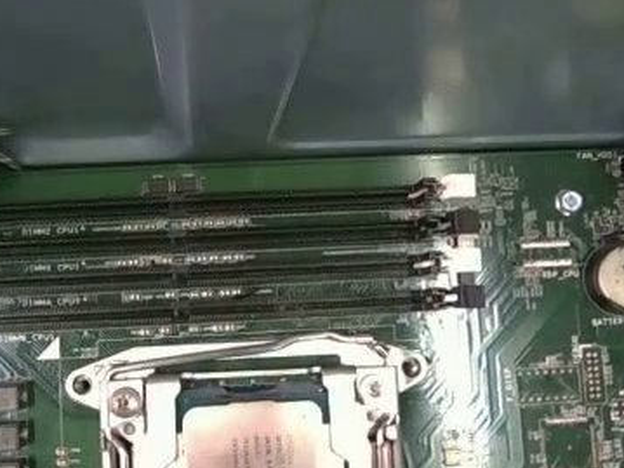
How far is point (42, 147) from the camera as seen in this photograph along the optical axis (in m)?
0.19

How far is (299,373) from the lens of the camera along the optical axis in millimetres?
195

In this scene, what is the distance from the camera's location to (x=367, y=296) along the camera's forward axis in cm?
20.3

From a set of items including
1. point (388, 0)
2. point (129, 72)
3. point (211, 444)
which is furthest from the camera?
point (211, 444)

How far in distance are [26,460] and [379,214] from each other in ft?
0.40

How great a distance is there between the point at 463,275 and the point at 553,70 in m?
0.06

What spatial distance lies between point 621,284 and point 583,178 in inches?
1.34

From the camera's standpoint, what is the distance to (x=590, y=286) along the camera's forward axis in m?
0.21

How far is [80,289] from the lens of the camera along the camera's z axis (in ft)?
0.63

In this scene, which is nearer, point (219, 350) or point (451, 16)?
point (451, 16)

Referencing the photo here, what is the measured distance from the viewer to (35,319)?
189 millimetres

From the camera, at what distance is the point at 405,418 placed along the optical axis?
7.96 inches

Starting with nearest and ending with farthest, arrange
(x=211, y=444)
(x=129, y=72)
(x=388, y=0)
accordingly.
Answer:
(x=388, y=0) < (x=129, y=72) < (x=211, y=444)

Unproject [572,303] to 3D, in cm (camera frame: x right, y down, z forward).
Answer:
(7.8, 2.1, 21.5)

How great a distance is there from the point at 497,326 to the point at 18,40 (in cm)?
15.3

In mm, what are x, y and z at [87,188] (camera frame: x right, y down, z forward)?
(-66, -13, 197)

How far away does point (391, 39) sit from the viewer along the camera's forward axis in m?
0.13

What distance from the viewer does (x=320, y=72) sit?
14.8 cm

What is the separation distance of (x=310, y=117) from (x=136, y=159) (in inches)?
2.21

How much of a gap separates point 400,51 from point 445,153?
0.08 metres

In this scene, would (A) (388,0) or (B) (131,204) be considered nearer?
(A) (388,0)

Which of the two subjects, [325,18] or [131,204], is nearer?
[325,18]

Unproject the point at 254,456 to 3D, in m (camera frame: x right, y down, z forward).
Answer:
(-0.016, 0.061, 0.186)
